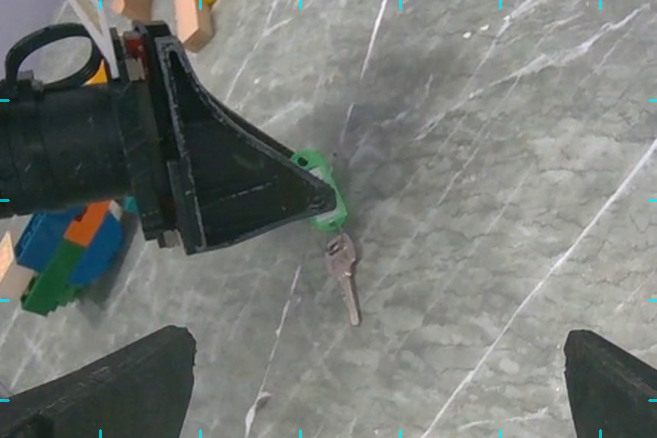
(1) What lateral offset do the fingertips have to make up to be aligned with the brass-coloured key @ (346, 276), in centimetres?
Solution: Left by 2.5 centimeters.
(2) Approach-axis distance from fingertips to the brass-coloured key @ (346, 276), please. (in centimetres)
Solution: About 14.5 centimeters.
